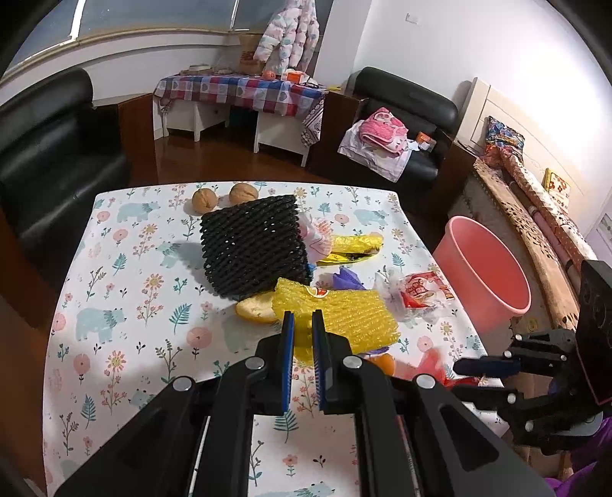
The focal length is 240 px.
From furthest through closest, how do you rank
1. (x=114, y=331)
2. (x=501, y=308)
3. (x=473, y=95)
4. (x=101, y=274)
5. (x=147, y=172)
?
(x=473, y=95), (x=147, y=172), (x=501, y=308), (x=101, y=274), (x=114, y=331)

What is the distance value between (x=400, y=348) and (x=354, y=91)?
69.27 inches

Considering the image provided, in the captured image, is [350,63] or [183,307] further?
[350,63]

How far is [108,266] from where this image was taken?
20.0 cm

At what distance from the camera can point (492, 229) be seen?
2.533ft

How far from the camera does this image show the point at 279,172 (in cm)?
135.7

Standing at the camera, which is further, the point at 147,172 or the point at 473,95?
the point at 473,95

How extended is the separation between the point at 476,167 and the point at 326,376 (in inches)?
58.07

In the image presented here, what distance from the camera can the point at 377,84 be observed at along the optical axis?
4.162 feet

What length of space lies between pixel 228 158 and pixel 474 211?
4.872 feet

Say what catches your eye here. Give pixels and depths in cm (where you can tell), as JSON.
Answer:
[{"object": "table", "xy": [126, 306], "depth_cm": 18.0}, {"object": "yellow foam net", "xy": [344, 317]}]

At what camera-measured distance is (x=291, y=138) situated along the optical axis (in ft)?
4.411

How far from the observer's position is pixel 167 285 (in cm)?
20.9

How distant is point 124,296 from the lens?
0.185 metres

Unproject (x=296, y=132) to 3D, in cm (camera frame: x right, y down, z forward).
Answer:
(-4.7, -78.0, 129.4)

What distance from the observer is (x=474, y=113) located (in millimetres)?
1151

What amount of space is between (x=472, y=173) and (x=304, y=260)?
134.4cm

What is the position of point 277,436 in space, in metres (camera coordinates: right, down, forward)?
(-0.020, 0.135, 0.143)
